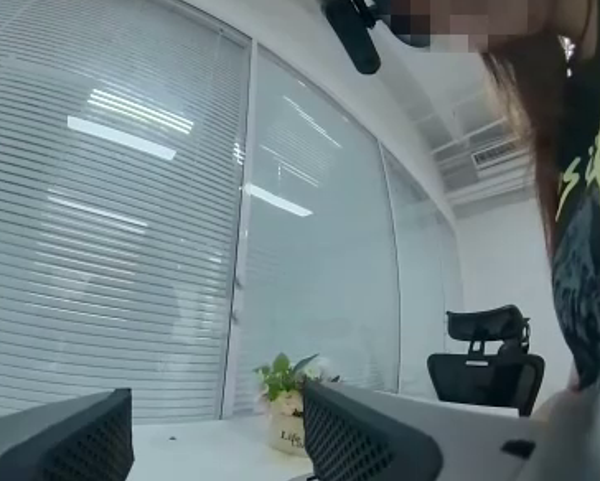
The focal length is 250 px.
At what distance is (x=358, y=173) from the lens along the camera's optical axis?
1.417 metres

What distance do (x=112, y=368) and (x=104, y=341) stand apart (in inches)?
2.45

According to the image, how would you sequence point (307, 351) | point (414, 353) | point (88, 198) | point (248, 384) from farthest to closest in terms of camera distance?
point (414, 353) → point (307, 351) → point (248, 384) → point (88, 198)

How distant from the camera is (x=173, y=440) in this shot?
0.351 metres

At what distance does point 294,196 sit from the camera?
3.105 ft

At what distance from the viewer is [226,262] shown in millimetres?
665

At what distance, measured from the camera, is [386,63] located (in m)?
2.275

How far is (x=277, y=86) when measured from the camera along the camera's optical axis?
43.55 inches

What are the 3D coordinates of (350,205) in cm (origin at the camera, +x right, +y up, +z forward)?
(24.4, 17.0, 124.7)

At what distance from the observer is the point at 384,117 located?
210.9cm

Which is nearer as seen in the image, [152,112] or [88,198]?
[88,198]

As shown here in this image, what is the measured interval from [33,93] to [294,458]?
1.061 metres

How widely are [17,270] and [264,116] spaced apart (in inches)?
38.57

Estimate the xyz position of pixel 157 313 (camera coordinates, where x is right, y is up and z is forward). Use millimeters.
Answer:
(-321, -172, 489)

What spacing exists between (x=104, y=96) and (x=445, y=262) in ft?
9.604

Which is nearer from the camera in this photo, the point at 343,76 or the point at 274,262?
the point at 274,262

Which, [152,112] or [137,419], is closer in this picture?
[137,419]

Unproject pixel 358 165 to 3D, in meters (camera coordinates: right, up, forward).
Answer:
(0.341, 0.422, 1.451)

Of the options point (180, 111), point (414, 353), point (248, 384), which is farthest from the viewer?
point (414, 353)

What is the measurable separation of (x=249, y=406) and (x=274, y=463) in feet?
0.849

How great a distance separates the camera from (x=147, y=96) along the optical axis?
1.996 ft

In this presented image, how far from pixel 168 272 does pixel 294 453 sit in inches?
19.32

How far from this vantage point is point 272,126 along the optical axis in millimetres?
979
